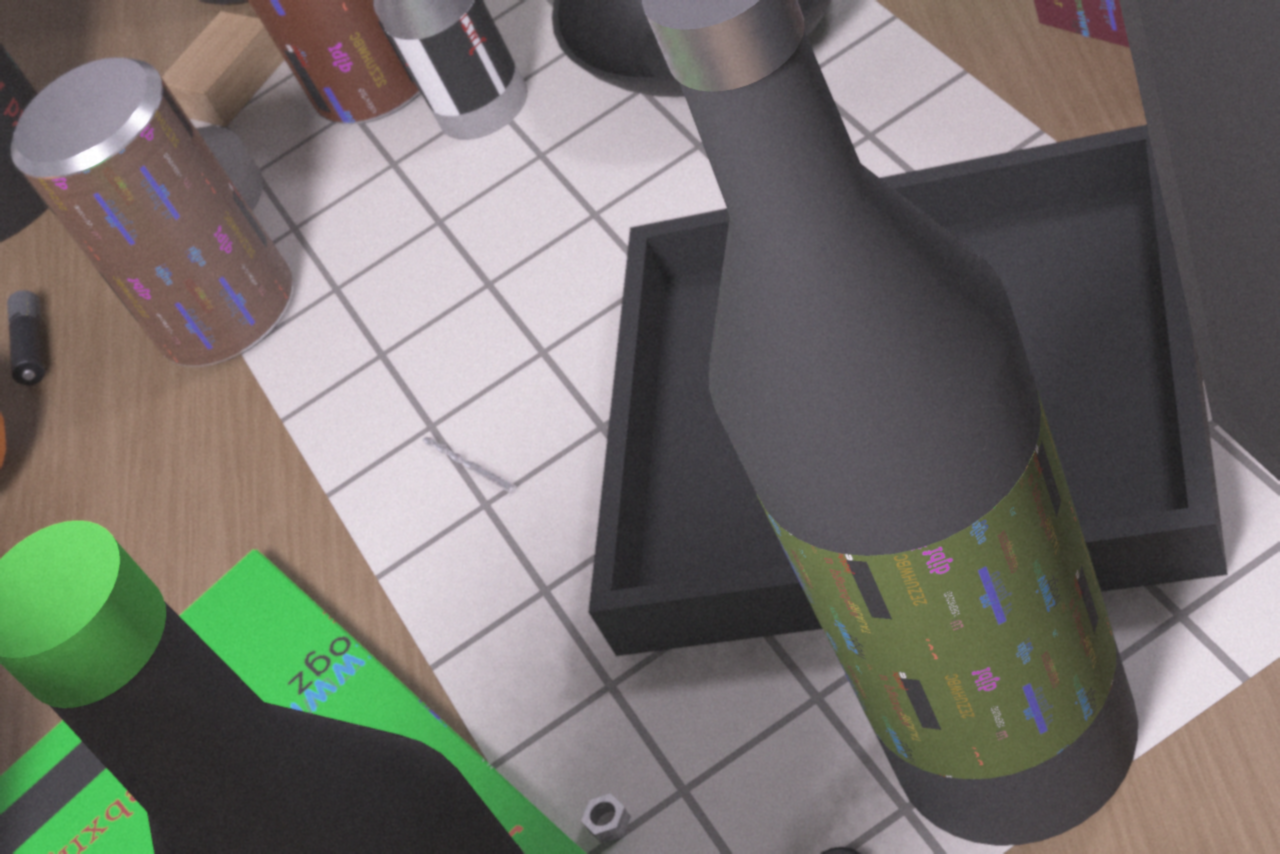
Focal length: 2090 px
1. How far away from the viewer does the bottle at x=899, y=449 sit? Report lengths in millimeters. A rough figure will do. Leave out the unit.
482
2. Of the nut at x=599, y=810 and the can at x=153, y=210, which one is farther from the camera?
can
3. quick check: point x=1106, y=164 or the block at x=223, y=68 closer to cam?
point x=1106, y=164
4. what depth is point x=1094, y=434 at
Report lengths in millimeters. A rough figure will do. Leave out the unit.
699
